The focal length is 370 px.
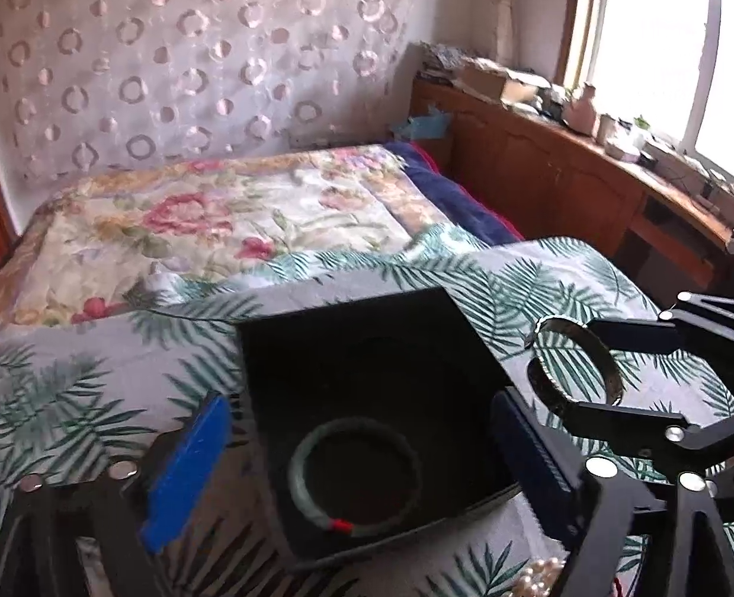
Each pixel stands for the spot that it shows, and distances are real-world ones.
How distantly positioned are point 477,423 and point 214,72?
1.932 metres

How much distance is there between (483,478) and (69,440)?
25.8cm

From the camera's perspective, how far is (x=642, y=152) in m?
1.134

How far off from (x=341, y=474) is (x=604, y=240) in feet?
4.483

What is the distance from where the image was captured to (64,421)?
0.171 metres

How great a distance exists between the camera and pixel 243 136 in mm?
1760

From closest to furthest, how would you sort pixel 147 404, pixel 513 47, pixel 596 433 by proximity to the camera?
pixel 596 433
pixel 147 404
pixel 513 47

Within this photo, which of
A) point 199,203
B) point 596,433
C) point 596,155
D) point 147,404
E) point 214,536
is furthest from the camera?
point 596,155

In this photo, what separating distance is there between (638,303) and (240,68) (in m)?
1.914

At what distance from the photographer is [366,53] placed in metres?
1.692

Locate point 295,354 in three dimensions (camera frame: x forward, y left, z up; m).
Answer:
(0.202, 0.041, -0.032)

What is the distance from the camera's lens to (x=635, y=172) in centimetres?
99.7

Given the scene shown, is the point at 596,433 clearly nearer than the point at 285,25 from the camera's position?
Yes

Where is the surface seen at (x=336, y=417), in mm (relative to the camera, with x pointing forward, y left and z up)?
(208, 18, -71)

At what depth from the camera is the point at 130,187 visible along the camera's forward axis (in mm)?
989

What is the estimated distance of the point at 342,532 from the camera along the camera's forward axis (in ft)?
0.499

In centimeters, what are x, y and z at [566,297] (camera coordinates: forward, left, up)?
(32.4, -19.8, 0.0)

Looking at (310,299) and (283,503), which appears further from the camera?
(310,299)

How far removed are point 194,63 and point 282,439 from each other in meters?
1.894

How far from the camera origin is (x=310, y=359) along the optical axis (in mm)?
208

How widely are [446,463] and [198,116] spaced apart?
1955mm

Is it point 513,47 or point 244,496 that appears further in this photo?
point 513,47

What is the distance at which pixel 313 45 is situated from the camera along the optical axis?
157.0 centimetres
